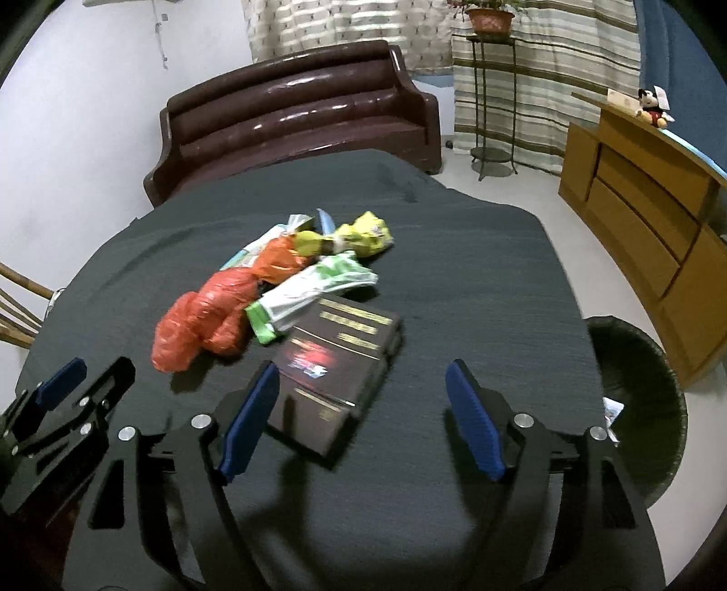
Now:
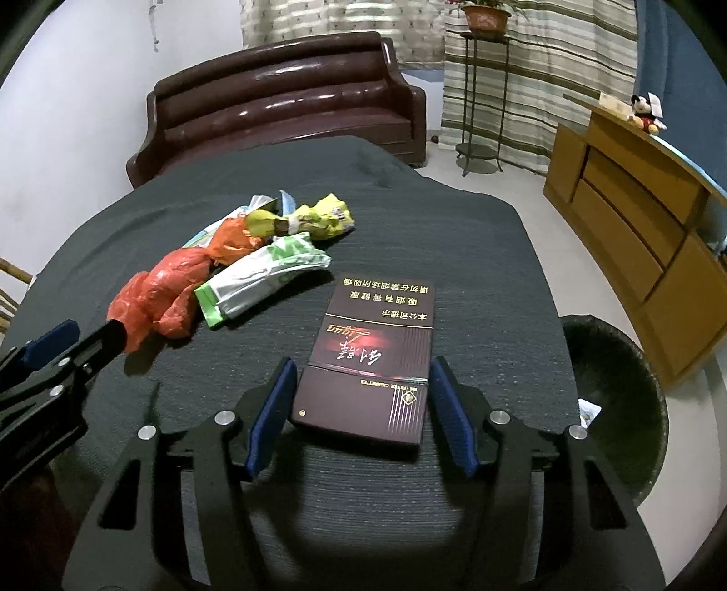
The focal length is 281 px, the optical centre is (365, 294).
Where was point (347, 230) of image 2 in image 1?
[387, 247]
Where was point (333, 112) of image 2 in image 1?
[347, 122]
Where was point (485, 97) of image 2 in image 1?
[496, 99]
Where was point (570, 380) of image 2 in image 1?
[595, 380]
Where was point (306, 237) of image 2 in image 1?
[352, 256]
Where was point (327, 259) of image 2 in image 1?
[375, 277]
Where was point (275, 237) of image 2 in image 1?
[322, 257]
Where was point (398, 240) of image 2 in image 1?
[433, 255]
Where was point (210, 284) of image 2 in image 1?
[262, 303]
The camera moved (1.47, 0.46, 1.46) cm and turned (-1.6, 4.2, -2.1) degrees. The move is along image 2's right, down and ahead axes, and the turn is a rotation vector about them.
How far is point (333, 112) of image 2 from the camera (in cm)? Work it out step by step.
In image 1: (347, 122)
Lens distortion: too large to triangulate
Estimated depth ≈ 158.7 cm
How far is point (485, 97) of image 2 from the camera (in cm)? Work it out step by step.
In image 1: (496, 99)
Lens distortion: too large to triangulate
Estimated depth ≈ 136.8 cm
